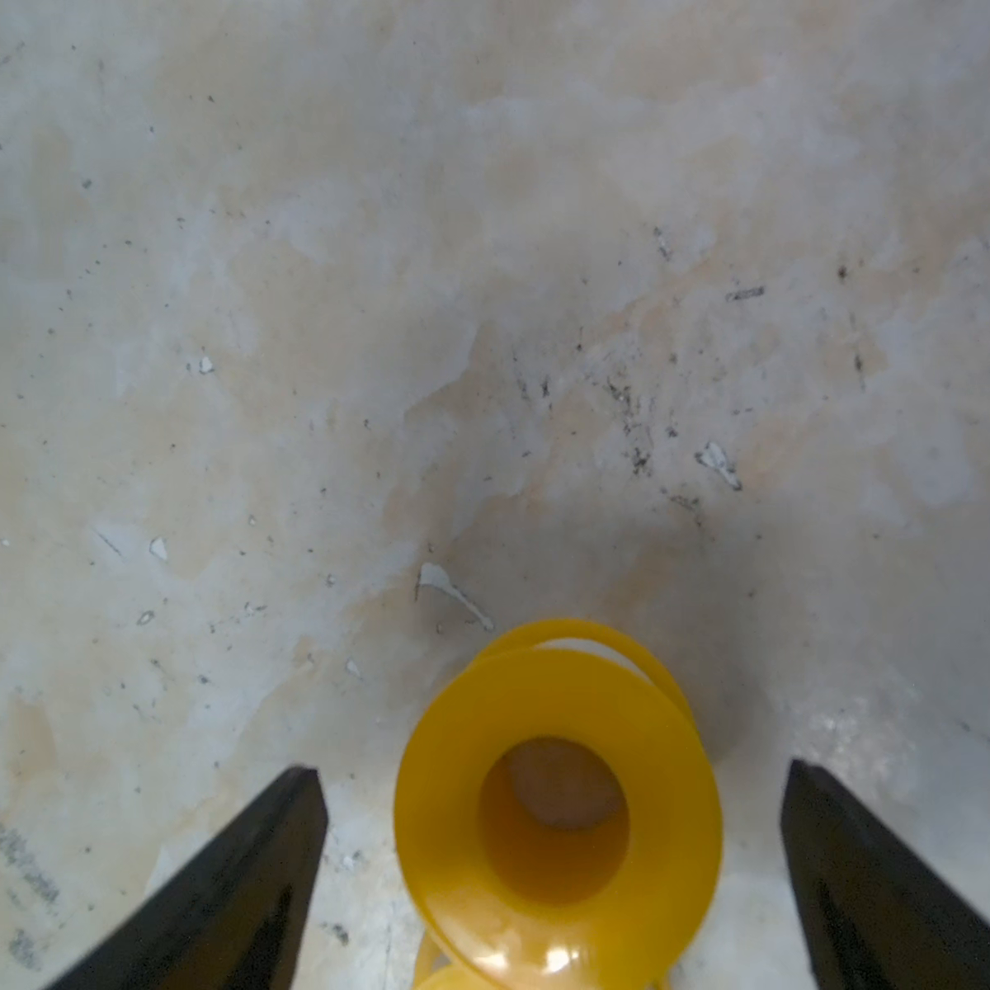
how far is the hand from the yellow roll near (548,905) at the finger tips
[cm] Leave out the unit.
1.7
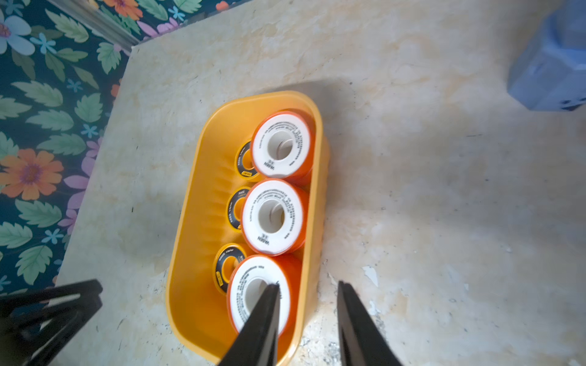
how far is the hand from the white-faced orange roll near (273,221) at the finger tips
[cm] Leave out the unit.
12.3
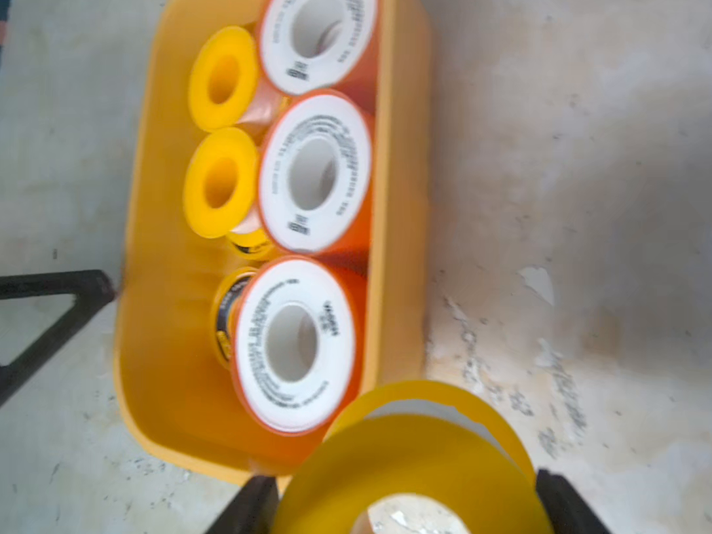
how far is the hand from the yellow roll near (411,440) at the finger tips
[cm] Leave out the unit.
2.5
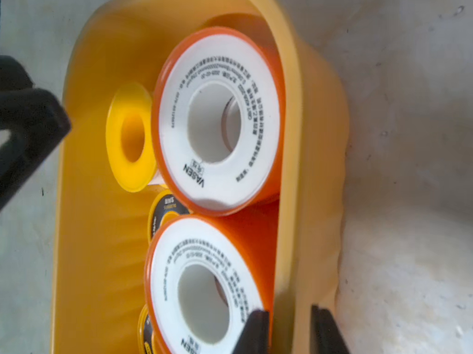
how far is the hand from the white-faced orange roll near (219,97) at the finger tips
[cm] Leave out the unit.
8.8
